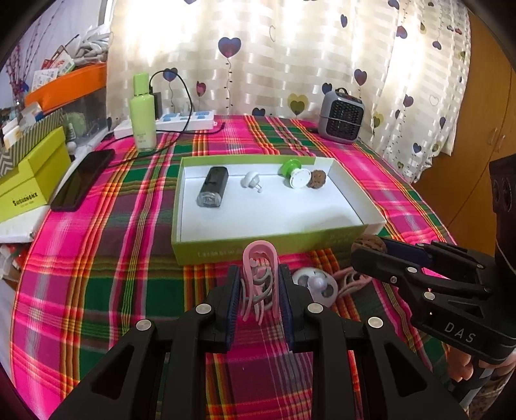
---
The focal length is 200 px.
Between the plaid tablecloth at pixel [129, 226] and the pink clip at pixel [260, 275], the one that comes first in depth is the pink clip.
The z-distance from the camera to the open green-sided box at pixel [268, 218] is 236 mm.
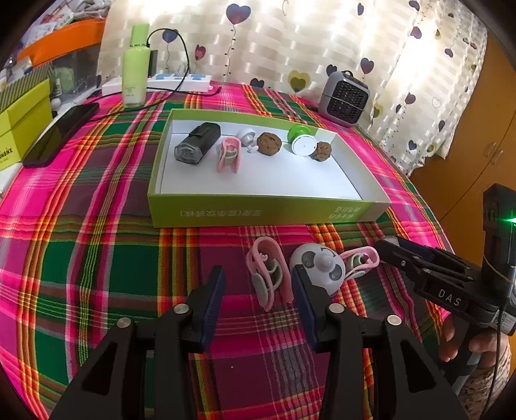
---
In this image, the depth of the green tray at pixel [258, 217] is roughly 153 mm.
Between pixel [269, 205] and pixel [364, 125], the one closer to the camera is pixel [269, 205].
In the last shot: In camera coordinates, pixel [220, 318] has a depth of 112 mm.
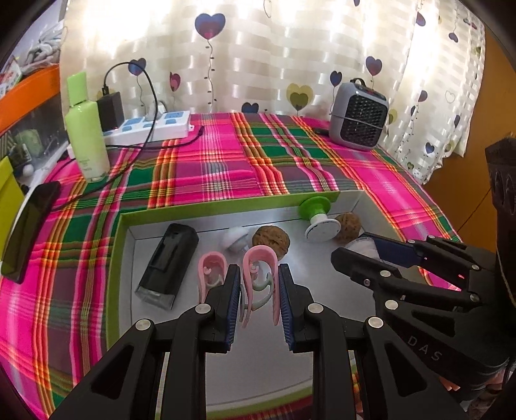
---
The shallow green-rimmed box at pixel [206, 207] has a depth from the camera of 154 mm.
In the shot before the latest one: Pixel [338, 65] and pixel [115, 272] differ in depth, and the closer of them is pixel [115, 272].
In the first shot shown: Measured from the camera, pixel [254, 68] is 438 mm away.
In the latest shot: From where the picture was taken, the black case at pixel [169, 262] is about 128 mm away.
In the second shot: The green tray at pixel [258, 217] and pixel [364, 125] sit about 674 mm from each other.
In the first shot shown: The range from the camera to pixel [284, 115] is 580 mm.
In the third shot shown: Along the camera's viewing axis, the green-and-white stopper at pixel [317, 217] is 168 mm out.
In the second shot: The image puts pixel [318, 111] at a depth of 424 mm.
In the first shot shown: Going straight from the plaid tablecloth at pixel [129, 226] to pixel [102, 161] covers 183 mm.
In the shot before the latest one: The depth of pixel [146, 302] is 104 mm.
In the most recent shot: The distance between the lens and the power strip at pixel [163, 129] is 272 mm.
